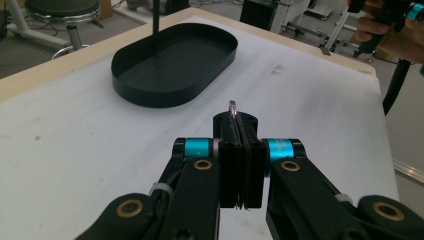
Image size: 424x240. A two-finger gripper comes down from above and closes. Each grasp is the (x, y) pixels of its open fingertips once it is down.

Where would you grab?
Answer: [[187, 85], [213, 95]]

